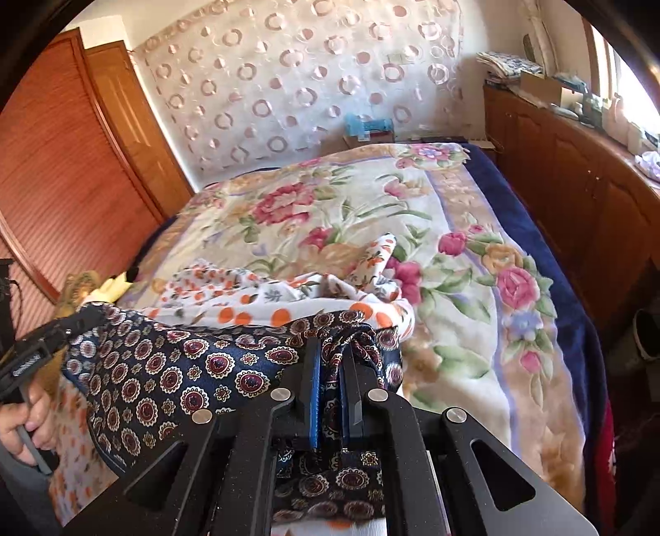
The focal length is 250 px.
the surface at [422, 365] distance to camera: 443 mm
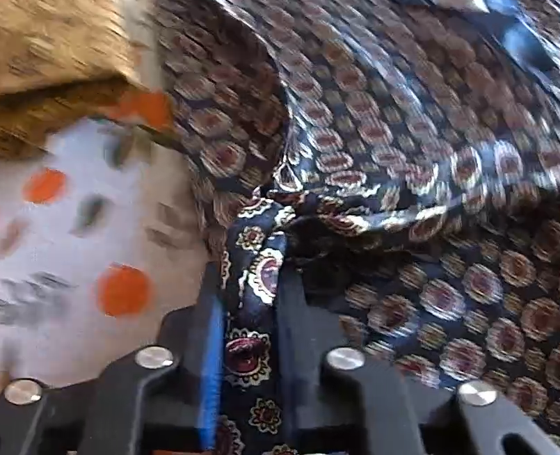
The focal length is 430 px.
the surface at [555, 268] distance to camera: 146 mm
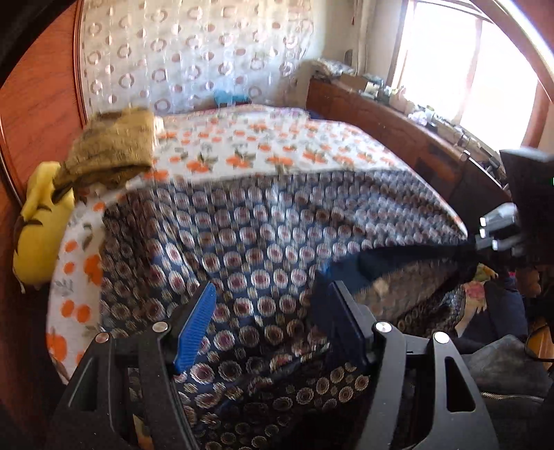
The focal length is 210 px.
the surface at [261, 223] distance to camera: 219 mm
